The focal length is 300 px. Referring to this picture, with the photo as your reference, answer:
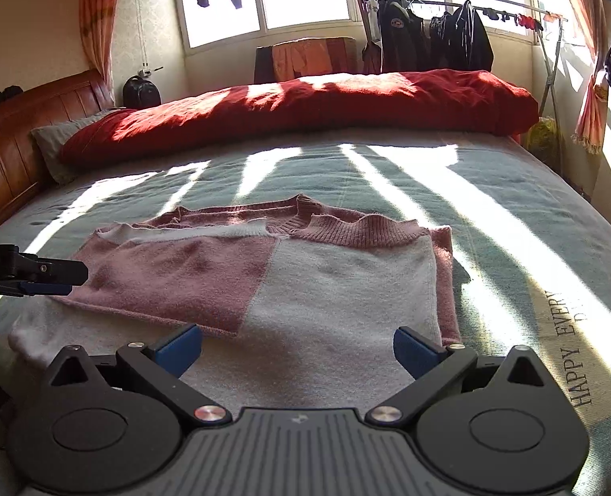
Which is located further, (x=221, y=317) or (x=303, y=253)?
(x=303, y=253)

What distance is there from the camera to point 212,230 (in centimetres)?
31.9

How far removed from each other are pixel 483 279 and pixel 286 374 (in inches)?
7.64

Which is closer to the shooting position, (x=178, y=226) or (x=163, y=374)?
(x=163, y=374)

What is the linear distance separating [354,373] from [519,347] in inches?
4.37

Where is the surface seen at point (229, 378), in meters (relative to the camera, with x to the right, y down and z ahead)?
(-0.050, 0.086, 0.179)

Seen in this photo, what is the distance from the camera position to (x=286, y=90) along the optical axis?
2.535ft

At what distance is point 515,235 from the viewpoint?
28.5cm

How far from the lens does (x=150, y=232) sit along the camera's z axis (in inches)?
13.99

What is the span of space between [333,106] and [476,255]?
591 millimetres

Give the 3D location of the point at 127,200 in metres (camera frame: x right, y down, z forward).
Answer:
(-0.388, -0.108, 0.565)

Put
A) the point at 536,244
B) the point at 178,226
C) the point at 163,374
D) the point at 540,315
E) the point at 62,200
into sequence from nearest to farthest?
the point at 163,374
the point at 540,315
the point at 536,244
the point at 178,226
the point at 62,200

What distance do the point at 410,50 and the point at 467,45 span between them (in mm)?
456

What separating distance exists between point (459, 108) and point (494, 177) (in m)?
0.357

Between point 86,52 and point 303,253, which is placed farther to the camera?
point 86,52

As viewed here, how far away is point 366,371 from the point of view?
169 millimetres

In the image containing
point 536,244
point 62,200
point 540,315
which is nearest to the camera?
point 540,315

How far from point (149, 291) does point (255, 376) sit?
135 mm

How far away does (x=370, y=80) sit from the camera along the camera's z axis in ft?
2.570

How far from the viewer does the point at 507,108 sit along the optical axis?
0.633 metres

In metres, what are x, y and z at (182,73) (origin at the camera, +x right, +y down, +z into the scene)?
(-1.088, -1.580, 2.185)

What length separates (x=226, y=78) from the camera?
2.195 meters

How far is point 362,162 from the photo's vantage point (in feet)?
1.665
